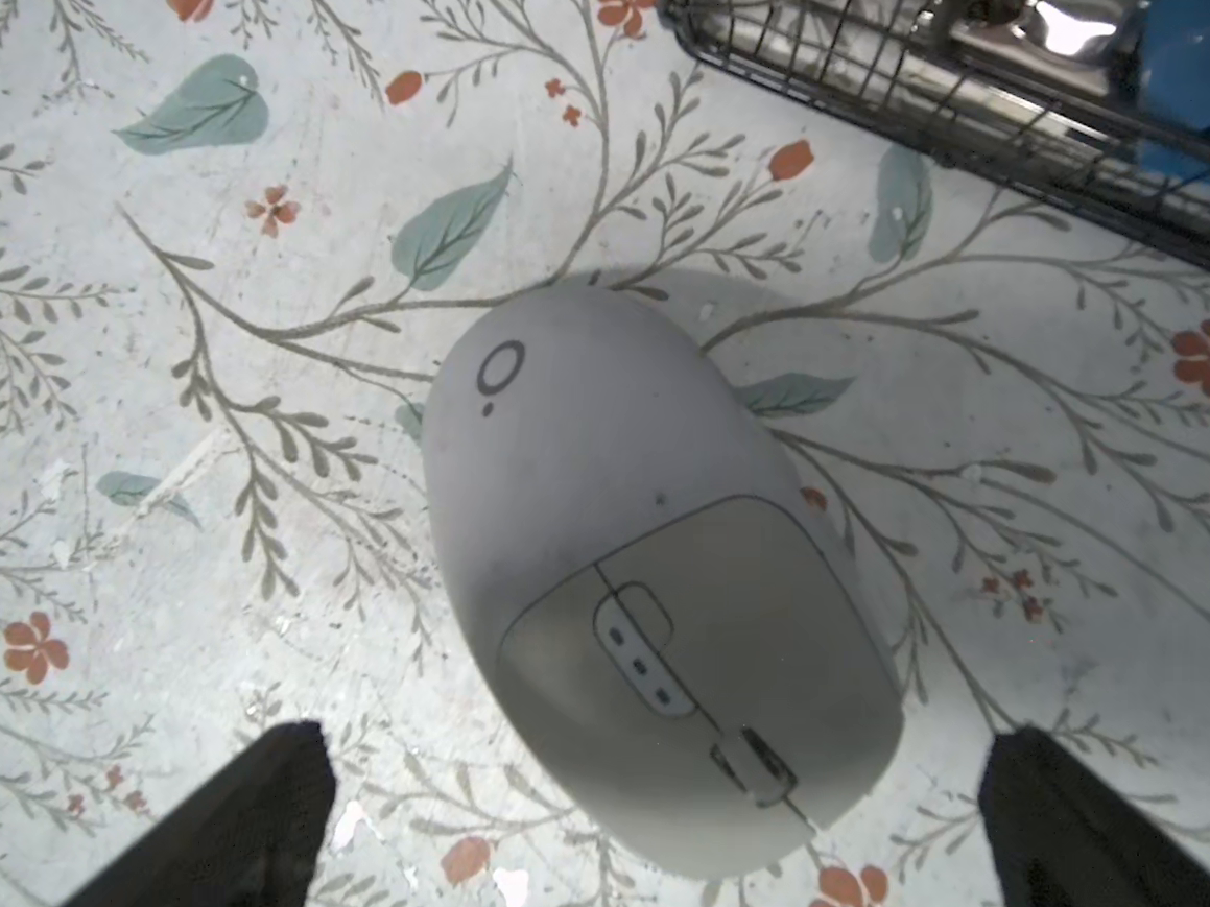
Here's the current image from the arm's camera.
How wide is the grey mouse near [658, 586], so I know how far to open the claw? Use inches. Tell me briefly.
That'd be about 2.3in.
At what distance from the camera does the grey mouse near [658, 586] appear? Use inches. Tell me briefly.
Around 4.2in.
